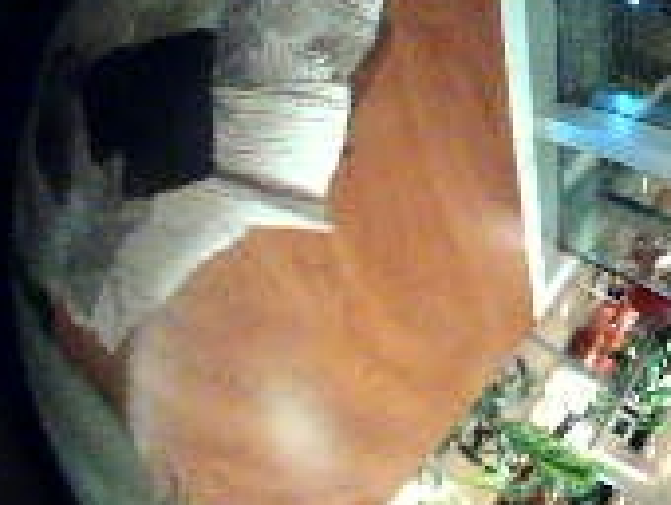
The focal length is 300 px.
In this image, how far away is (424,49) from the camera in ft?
0.75

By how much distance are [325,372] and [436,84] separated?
31.4cm

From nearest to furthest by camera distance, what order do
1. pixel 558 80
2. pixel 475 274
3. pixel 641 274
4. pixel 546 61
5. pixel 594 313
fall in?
pixel 475 274
pixel 546 61
pixel 558 80
pixel 641 274
pixel 594 313

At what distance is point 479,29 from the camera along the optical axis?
9.01 inches

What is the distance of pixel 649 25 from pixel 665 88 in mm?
167

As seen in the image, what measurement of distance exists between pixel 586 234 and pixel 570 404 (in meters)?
4.08

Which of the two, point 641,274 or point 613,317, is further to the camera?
point 613,317

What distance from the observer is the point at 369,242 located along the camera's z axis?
301 mm

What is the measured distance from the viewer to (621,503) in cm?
272.3

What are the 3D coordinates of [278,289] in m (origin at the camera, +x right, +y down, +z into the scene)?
(-0.050, 0.031, 0.283)

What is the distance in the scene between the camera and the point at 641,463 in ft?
8.53

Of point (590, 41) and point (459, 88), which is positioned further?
point (590, 41)

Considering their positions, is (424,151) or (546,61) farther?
(546,61)

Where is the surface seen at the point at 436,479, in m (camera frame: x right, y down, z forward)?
(0.239, 0.827, 0.935)

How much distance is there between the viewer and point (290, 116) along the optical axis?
0.18 m

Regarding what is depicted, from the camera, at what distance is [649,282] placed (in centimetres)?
66.7

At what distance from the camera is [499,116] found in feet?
0.95

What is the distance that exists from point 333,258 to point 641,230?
1.01 m

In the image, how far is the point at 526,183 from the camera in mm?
765

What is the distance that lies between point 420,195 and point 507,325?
38.6 centimetres

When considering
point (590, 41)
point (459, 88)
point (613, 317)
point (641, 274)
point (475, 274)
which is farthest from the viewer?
point (613, 317)

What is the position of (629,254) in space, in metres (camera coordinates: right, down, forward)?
(1.017, 0.020, 0.703)

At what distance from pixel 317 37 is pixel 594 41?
0.76 metres
